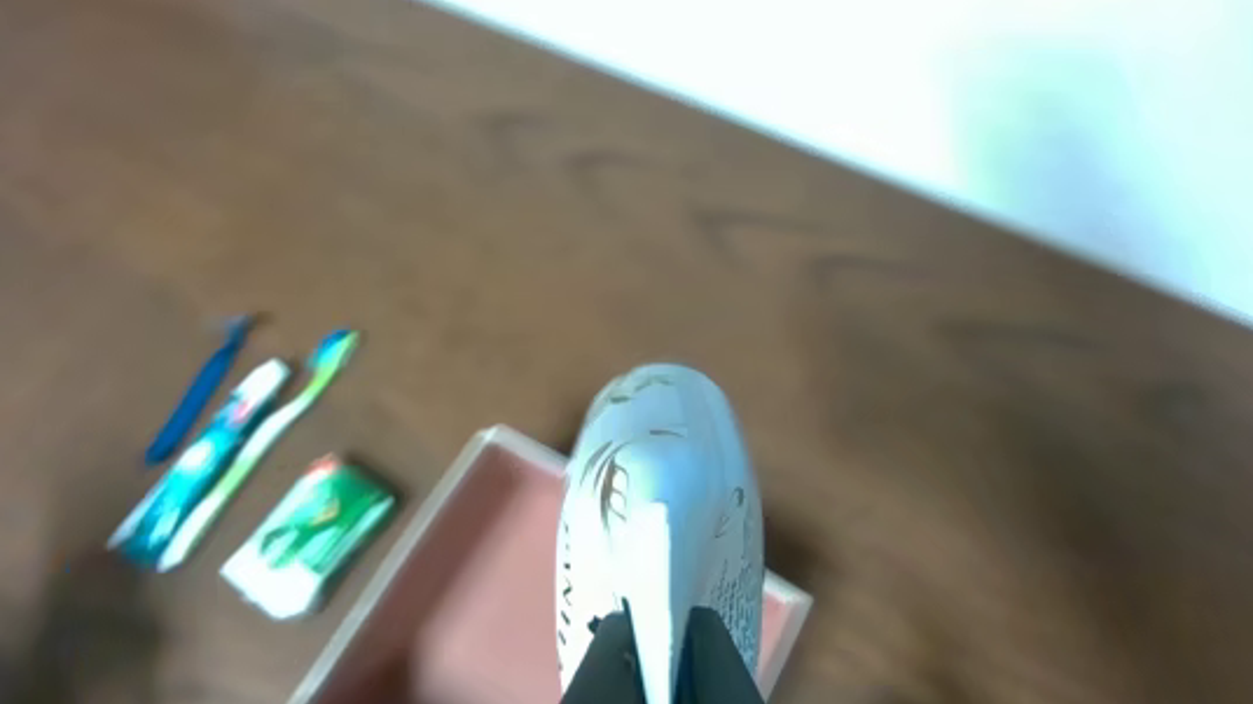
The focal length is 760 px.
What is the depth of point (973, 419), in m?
0.51
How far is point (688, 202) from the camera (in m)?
0.58
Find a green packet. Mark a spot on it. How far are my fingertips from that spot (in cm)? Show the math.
Where the fingertips would meet: pixel (660, 670), depth ≈ 9.5 cm
Green packet: pixel (319, 527), depth ≈ 46.0 cm
Ahead = object depth − fingertip depth = 46.0 − 9.5 = 36.5 cm
Right of the fingertips ≈ -20.8 cm
Down from the fingertips ≈ 4.8 cm
Total distance = √(ahead² + right² + down²) = √(36.5² + (-20.8)² + 4.8²) = 42.3 cm
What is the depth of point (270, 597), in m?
0.45
